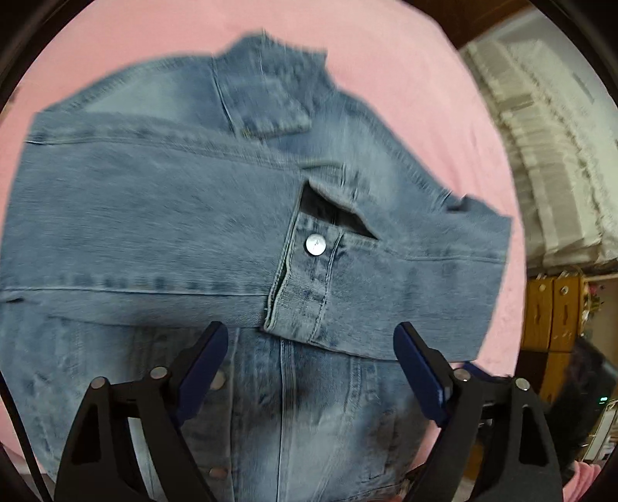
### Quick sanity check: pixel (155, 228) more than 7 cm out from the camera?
Yes

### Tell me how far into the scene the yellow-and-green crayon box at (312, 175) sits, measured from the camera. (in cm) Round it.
Not in the image

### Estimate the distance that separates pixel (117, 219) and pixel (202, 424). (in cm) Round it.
Approximately 19 cm

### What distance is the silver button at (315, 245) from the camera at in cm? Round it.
Approximately 21 cm

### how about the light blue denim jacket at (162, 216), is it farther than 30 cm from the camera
No

